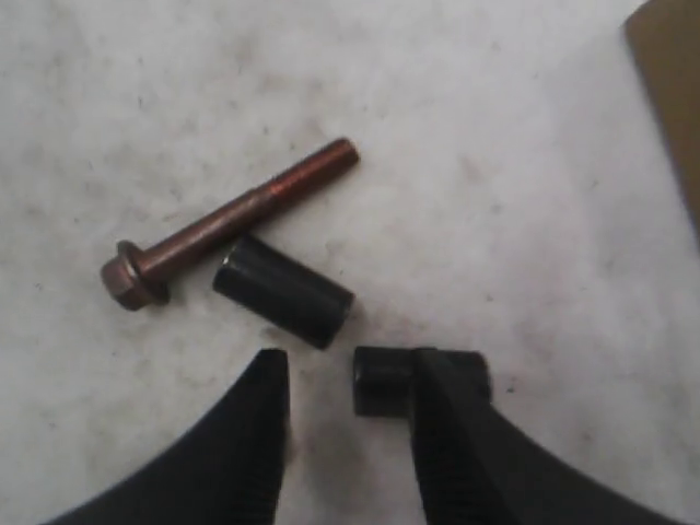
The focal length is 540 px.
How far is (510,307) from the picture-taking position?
0.493 feet

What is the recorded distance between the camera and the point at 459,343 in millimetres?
150

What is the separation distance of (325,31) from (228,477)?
122 mm

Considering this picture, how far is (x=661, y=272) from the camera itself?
0.152 metres

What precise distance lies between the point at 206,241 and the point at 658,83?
5.09 inches

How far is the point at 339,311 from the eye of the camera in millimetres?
134

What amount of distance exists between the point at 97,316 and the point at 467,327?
0.102 meters

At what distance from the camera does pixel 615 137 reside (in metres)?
0.153

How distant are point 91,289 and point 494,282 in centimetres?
11.1

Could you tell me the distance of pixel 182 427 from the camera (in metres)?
0.147

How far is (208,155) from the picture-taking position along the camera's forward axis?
150 millimetres

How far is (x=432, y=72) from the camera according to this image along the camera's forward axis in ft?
0.501

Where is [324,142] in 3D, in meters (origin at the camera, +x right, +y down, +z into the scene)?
(-0.007, -0.027, 0.151)

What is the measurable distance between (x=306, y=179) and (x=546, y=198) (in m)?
0.068

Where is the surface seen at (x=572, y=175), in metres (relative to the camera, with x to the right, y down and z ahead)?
(0.063, -0.018, 0.153)

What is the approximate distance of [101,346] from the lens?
147mm

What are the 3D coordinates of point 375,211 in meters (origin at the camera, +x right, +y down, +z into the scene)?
(0.007, -0.007, 0.150)

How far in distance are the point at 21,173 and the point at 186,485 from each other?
0.384 ft
